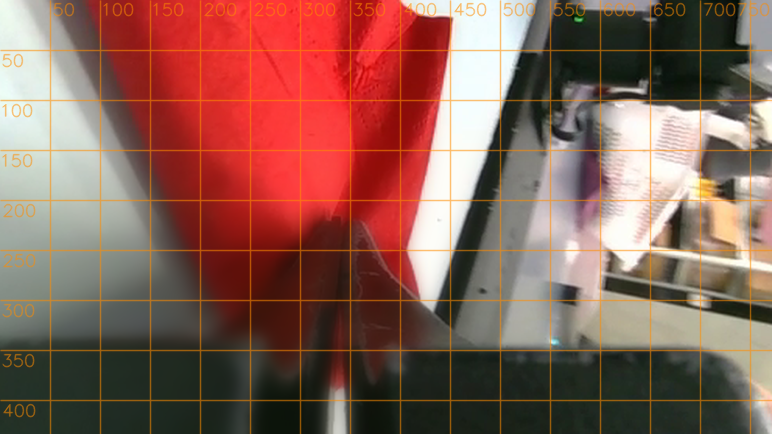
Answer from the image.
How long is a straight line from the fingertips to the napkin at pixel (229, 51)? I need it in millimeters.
64

